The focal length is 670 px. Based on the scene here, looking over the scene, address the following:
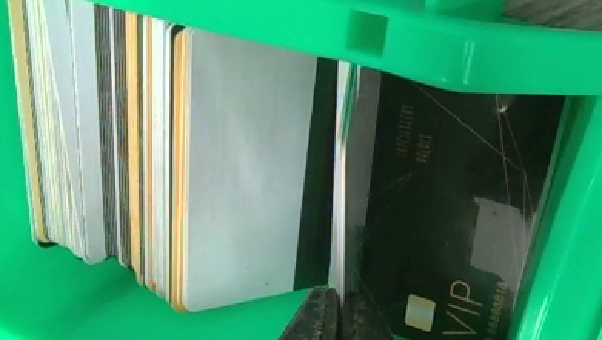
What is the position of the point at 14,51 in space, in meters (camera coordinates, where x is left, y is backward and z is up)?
(0.076, -0.187, 0.031)

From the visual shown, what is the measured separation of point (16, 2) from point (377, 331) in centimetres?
13.1

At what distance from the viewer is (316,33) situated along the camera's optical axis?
0.11 meters

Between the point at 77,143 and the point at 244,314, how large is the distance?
69 millimetres

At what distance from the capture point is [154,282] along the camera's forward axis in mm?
199

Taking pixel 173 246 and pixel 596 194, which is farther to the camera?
pixel 173 246

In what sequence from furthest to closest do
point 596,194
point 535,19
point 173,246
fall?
point 173,246 → point 535,19 → point 596,194

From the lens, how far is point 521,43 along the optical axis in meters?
0.11

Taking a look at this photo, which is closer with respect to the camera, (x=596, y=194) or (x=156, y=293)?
(x=596, y=194)

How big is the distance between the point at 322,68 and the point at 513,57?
8.6 cm

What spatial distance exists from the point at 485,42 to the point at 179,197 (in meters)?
0.10

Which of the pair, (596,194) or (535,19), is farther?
(535,19)

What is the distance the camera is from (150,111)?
0.18 metres

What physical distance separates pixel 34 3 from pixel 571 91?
13.3cm

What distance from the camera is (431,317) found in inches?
7.62

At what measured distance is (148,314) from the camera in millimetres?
201

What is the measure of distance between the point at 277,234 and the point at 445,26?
4.27 inches

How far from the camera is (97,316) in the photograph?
0.654ft

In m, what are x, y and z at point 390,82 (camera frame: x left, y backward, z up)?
(-0.024, -0.176, 0.023)

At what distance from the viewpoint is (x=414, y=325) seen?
0.646 feet

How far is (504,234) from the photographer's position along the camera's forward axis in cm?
17.5

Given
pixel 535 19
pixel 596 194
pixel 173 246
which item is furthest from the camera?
pixel 173 246

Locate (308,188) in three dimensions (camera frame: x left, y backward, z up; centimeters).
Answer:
(-0.3, -20.0, -0.6)
